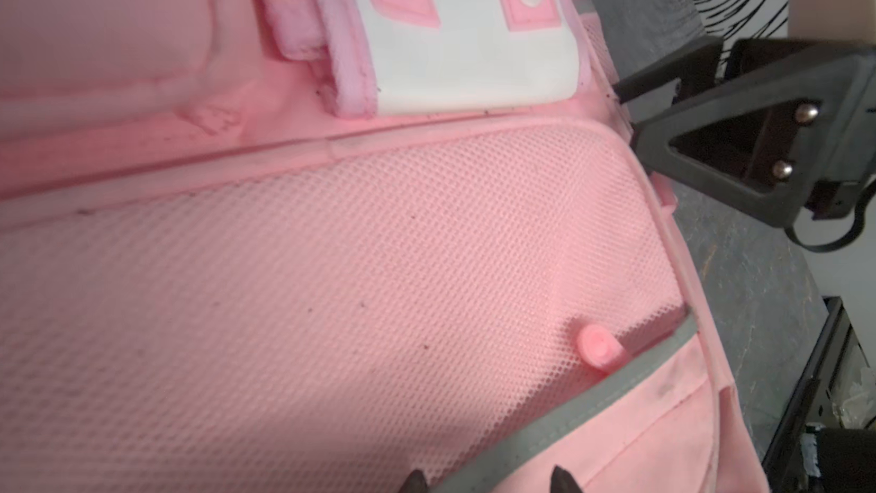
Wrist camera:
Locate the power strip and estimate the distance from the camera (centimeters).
The camera can't see the power strip from here.

